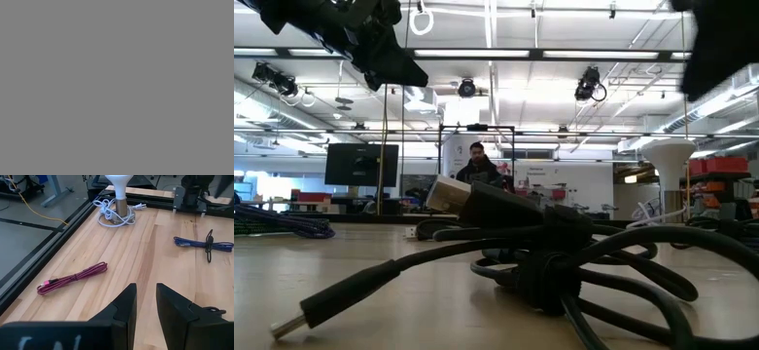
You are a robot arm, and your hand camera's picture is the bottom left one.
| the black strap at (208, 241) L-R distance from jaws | 21.4 centimetres right |
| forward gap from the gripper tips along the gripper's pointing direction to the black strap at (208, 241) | 36.5 centimetres |
